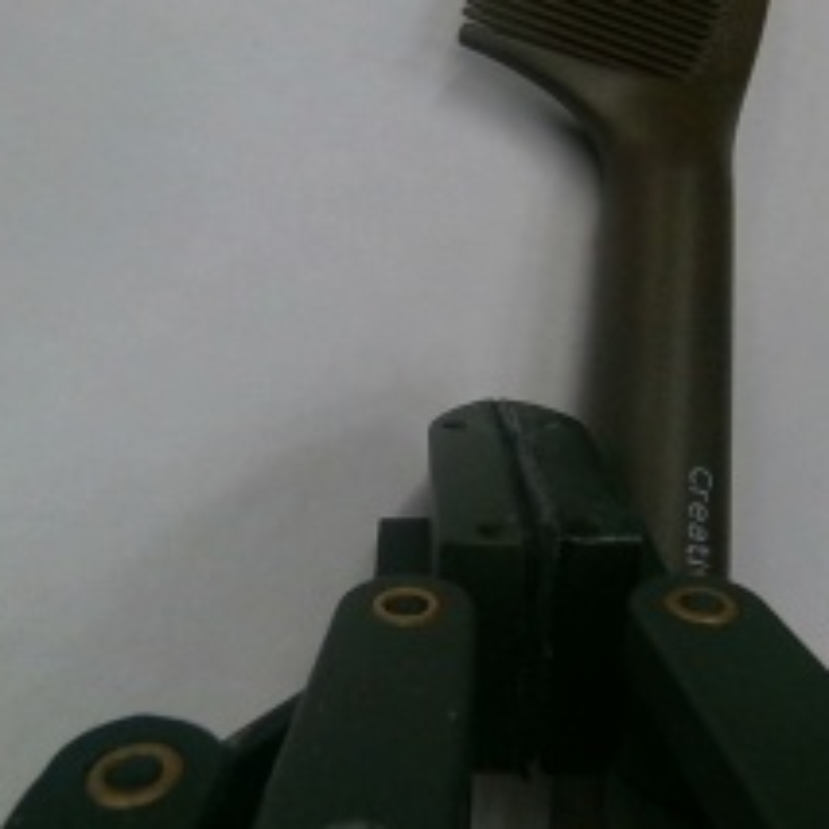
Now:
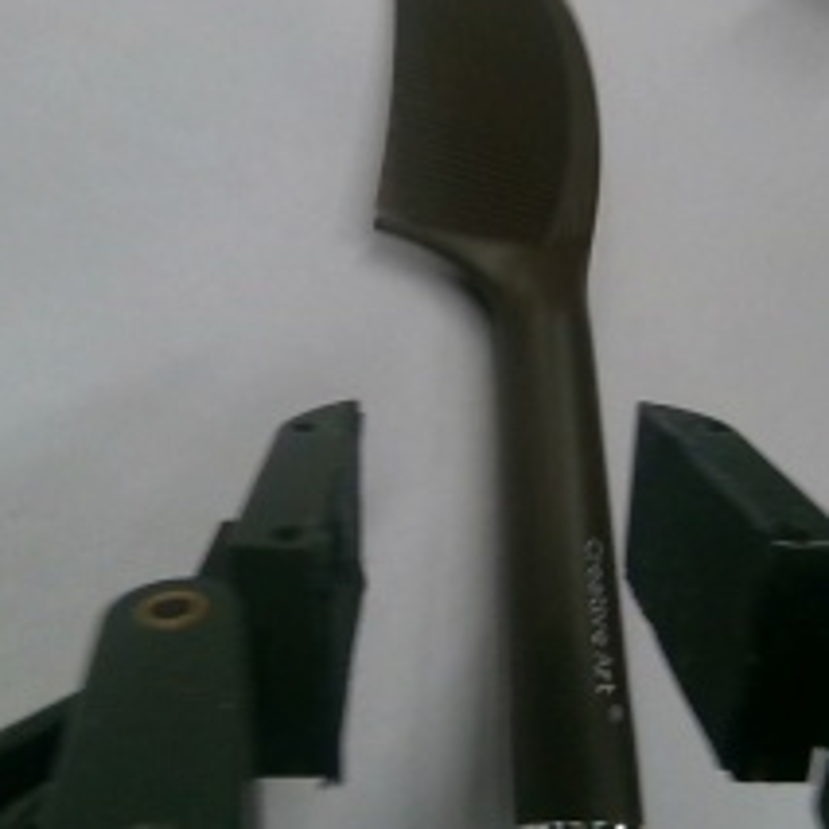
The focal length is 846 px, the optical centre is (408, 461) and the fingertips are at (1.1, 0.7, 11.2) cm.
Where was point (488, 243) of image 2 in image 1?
[606, 73]
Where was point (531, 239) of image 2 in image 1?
[666, 73]
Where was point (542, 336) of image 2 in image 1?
[661, 198]
